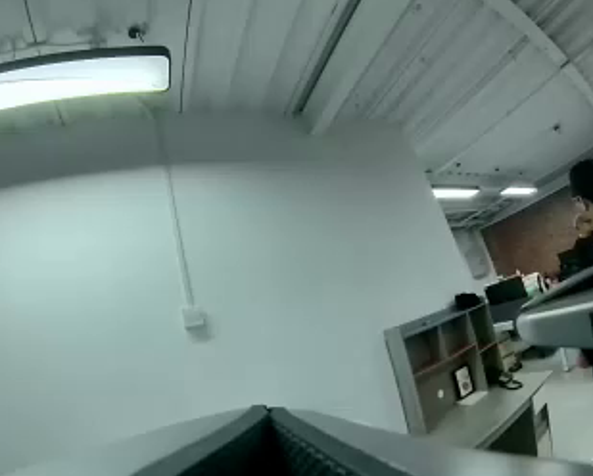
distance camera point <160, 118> 145 centimetres, roughly.
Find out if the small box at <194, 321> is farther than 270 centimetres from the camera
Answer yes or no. no
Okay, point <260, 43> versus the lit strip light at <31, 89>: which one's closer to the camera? Pretty sure it's the lit strip light at <31, 89>.
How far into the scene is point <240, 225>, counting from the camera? 138 centimetres from the camera.
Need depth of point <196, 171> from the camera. It's roughly 140 centimetres from the lens.
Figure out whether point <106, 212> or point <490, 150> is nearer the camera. That's point <106, 212>.
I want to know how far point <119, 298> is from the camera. Approximately 105 centimetres.
